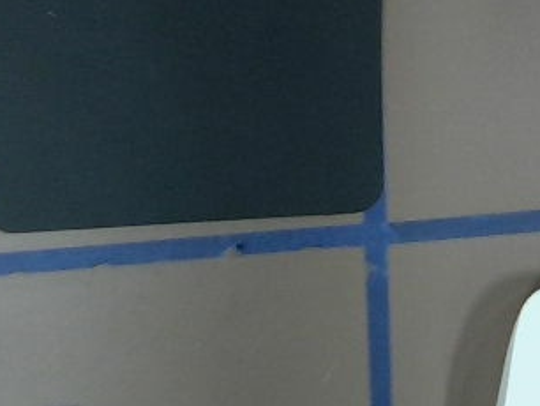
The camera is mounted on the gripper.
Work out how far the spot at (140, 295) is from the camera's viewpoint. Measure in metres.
Approximately 0.356 metres.
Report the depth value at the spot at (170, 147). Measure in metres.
0.333 metres, roughly.
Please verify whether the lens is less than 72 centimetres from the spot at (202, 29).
Yes.
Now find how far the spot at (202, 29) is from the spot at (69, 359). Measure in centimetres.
Straight line: 15.6 centimetres.
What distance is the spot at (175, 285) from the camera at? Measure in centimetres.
Estimated at 35.5 centimetres.
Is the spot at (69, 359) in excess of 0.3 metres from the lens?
Yes.
